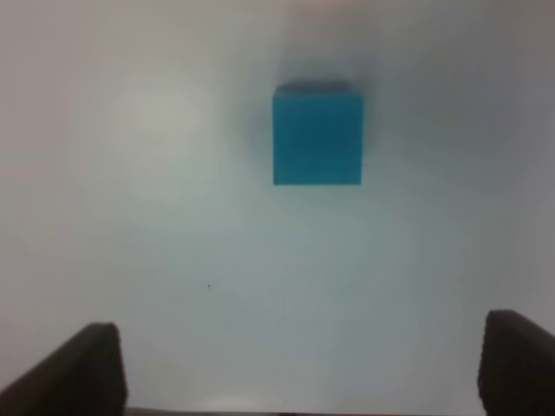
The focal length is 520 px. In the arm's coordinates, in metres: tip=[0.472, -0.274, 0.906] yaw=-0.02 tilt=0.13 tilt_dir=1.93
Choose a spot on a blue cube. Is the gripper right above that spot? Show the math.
Blue cube: at (318, 135)
Where the gripper would land: (298, 185)
Error right in the picture ≈ 0.009 m
Error up in the picture ≈ 0.032 m
Picture right, in the arm's axes = (cos(yaw), sin(yaw)) = (cos(-0.02), sin(-0.02)) = (1.000, -0.020)
Picture up, in the arm's axes = (-sin(yaw), cos(yaw)) = (0.020, 1.000)
Move = error right × picture right + error up × picture up = 0.009 × (1.000, -0.020) + 0.032 × (0.020, 1.000) = (0.010, 0.032) m
Goal = tip + move = (0.472, -0.274) + (0.010, 0.032) = (0.482, -0.242) m
Distance to move = √(0.010² + 0.032²) = 0.034 m
Lined up (within 0.02 m)? 0.034 ≥ 0.02, so no
